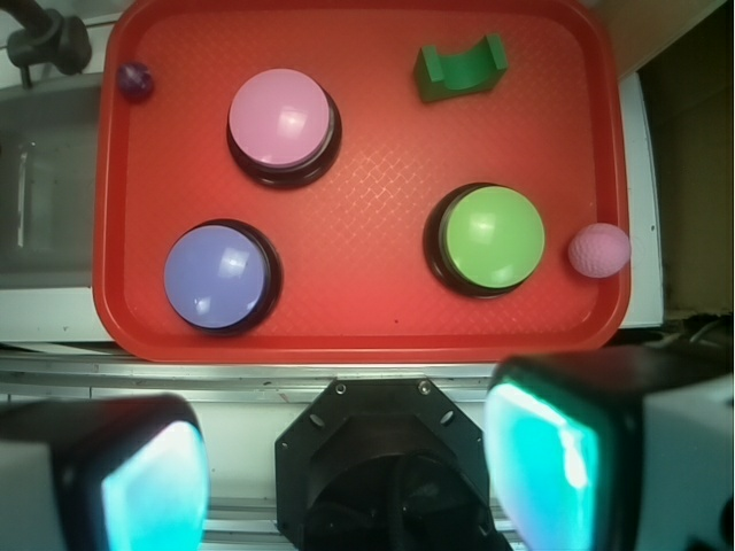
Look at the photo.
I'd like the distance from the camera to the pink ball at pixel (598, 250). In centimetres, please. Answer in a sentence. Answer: In camera coordinates, the pink ball at pixel (598, 250) has a depth of 26.4 cm.
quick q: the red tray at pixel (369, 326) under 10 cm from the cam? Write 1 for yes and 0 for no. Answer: 0
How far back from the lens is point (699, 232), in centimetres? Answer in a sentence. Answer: The estimated depth of point (699, 232) from the camera is 27.5 cm.
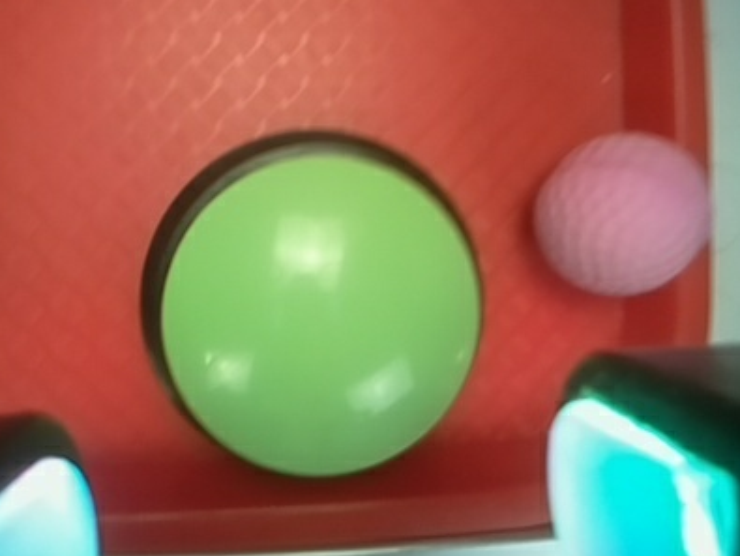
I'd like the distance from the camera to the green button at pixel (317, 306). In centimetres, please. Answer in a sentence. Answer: In camera coordinates, the green button at pixel (317, 306) has a depth of 13.7 cm.
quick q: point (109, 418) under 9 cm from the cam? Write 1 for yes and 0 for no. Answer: 0
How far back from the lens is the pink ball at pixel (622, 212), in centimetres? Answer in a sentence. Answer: The estimated depth of the pink ball at pixel (622, 212) from the camera is 14.7 cm.
